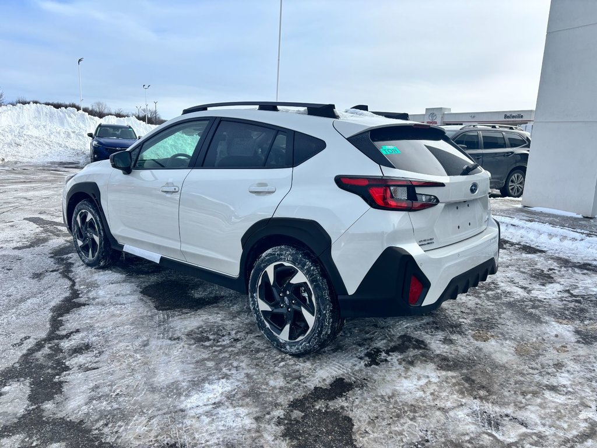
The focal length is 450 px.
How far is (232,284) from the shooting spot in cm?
349

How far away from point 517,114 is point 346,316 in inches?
1902

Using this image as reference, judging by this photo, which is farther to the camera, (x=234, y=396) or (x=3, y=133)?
(x=3, y=133)

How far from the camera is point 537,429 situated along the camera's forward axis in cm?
241

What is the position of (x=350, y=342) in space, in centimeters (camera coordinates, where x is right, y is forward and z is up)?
(39, 338, -90)

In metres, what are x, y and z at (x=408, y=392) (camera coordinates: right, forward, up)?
(0.67, 2.74, -1.03)

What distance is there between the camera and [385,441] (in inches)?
90.7

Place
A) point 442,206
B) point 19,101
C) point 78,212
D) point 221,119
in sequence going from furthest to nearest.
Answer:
1. point 19,101
2. point 78,212
3. point 221,119
4. point 442,206

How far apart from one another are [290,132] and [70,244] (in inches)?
171

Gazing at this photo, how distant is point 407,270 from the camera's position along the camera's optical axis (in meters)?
2.68

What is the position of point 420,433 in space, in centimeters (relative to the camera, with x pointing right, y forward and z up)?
(64, 237, -111)

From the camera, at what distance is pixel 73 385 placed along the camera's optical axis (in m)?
2.76

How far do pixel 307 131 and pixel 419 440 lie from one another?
201 cm

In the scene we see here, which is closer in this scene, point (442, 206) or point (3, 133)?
point (442, 206)

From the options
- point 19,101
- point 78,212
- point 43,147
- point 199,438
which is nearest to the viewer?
point 199,438

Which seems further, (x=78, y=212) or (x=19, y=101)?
(x=19, y=101)

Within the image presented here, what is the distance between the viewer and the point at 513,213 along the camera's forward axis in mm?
8445

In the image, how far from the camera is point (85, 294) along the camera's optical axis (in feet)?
13.9

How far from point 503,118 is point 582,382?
158 ft

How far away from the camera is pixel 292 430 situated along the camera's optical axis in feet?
7.85

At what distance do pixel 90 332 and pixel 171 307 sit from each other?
721mm

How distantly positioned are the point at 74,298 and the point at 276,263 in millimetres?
2246

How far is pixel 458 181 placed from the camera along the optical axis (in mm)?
3020
